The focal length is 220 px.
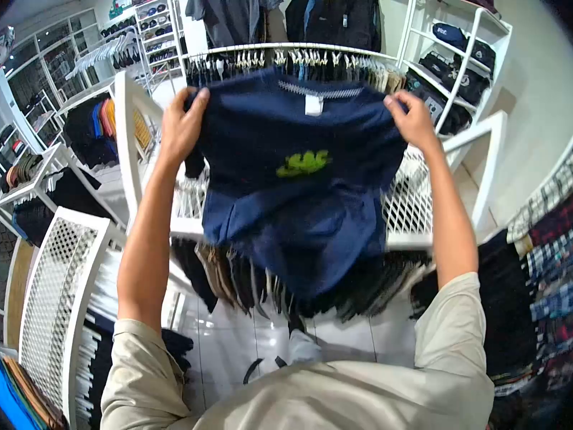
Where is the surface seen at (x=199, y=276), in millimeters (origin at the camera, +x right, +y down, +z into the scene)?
(-311, 223, 732)

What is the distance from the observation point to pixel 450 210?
28.8 cm

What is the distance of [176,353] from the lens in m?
1.058

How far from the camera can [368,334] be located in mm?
1299

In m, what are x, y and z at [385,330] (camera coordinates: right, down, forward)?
(0.723, 0.828, 1.317)

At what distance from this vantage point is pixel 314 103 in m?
0.361

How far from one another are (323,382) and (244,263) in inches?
16.16

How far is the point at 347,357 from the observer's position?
4.079ft

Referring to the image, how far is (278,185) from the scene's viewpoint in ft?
1.660

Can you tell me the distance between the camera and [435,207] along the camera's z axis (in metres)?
0.322

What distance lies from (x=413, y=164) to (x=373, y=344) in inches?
48.95

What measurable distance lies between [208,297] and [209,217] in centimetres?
47.9

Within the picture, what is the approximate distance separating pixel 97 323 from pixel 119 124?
2.191 ft

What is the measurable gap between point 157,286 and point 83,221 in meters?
0.613

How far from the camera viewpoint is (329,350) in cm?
127.4

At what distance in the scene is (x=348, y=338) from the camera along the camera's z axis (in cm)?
129.9

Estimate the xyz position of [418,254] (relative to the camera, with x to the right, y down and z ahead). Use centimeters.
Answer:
(43.1, 12.8, 62.2)
